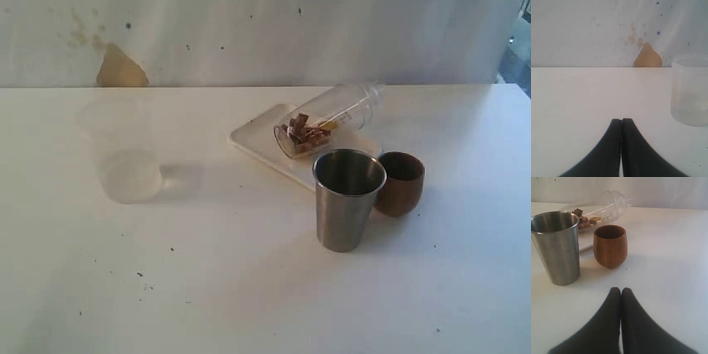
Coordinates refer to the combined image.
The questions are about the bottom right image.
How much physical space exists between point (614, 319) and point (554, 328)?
9.21 inches

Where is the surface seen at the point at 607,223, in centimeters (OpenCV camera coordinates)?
(-3.6, -13.1, 56.4)

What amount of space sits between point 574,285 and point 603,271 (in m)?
0.069

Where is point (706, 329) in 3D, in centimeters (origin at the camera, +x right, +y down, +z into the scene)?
(13.0, 9.5, 27.9)

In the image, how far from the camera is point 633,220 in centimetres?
60.0

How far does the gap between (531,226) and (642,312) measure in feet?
0.930

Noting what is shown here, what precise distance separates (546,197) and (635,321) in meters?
0.767

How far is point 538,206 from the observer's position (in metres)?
0.705

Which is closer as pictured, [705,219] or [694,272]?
[694,272]

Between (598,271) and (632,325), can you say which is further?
(598,271)

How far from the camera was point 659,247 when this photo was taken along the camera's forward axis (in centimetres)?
46.5

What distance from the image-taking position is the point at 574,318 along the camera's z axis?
29.7 centimetres

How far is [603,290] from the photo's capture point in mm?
345

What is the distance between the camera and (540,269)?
39.7 centimetres

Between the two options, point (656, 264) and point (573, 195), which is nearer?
point (656, 264)

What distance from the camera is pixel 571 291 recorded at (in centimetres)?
34.4

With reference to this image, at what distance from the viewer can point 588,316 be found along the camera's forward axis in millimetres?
298
